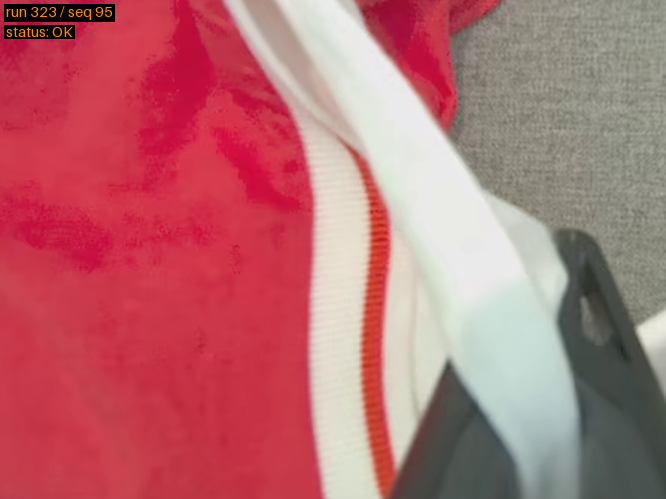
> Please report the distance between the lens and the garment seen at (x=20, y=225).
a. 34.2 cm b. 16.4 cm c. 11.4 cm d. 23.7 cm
b. 16.4 cm
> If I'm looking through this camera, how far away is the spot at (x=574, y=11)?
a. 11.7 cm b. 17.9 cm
b. 17.9 cm
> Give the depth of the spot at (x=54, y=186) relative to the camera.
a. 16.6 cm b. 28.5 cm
a. 16.6 cm
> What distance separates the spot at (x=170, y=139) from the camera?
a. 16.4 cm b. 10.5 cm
a. 16.4 cm
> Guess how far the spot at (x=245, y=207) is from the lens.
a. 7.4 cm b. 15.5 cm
b. 15.5 cm
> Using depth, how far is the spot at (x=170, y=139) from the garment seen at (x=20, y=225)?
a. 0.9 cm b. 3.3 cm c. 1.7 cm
b. 3.3 cm
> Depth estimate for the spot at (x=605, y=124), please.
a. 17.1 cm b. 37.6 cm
a. 17.1 cm
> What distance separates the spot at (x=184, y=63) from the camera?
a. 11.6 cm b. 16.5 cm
b. 16.5 cm
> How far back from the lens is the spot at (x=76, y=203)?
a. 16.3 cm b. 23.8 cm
a. 16.3 cm
